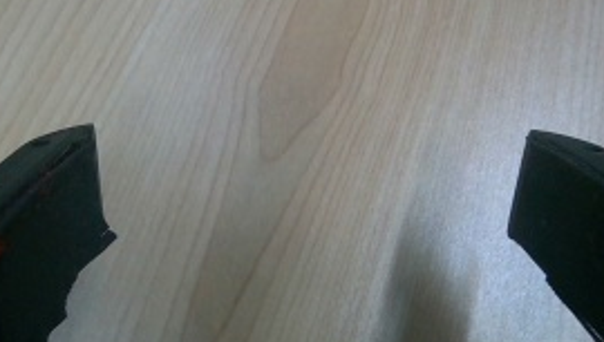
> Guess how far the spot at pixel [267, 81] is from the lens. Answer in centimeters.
14.6 cm
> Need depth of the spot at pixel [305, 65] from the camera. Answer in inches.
5.8 in
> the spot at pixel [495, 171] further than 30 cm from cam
No
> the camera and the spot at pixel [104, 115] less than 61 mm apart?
No
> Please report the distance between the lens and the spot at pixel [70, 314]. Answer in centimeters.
12.1 cm
